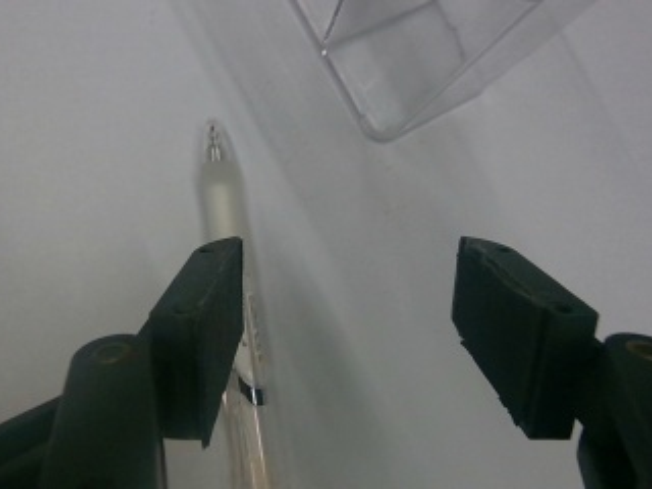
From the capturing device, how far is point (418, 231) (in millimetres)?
180

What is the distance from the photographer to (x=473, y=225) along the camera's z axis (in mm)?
185

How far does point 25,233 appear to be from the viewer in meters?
0.148

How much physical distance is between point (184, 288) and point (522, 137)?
170 millimetres

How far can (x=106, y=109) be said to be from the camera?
15.8cm

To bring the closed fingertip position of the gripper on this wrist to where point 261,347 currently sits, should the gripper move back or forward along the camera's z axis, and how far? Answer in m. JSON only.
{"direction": "forward", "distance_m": 0.049}

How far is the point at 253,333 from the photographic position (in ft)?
0.529

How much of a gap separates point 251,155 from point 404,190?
0.063 meters

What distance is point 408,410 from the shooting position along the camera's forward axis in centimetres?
17.1

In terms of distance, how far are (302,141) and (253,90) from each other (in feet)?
0.090

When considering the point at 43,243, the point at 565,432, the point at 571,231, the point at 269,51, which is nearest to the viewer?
the point at 565,432

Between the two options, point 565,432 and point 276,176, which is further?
point 276,176

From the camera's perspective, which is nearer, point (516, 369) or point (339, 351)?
point (516, 369)

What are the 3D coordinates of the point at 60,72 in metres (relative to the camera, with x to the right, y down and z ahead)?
(-0.097, -0.063, 0.156)

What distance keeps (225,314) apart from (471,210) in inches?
5.18

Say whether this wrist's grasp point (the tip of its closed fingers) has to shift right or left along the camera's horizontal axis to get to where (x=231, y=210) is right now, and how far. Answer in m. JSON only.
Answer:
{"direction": "left", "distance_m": 0.039}

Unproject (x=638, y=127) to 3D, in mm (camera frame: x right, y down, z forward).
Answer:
(145, -54, 210)

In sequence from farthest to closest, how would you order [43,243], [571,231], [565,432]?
1. [571,231]
2. [43,243]
3. [565,432]

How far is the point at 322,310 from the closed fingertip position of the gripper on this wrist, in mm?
59

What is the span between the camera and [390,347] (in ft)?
0.567

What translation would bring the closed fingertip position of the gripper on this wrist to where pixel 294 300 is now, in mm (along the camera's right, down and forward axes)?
(-16, 15, 54)

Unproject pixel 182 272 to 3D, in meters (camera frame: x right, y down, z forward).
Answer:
(-0.028, 0.005, 0.084)

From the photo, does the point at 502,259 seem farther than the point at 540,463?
No

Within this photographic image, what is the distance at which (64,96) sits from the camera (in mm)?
155

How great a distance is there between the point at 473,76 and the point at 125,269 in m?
0.163

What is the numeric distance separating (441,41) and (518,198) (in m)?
0.075

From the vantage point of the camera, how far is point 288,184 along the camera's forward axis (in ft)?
0.560
